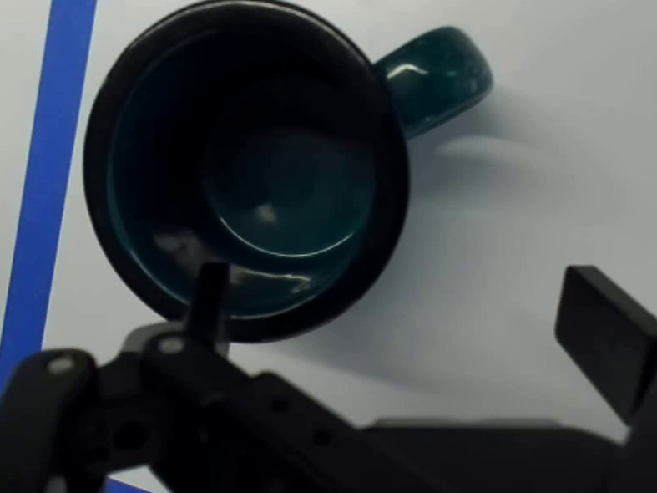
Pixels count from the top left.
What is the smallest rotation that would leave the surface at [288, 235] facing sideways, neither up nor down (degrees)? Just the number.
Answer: 58
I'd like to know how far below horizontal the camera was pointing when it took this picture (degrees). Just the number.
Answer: 78
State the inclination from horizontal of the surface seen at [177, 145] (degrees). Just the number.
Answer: 82
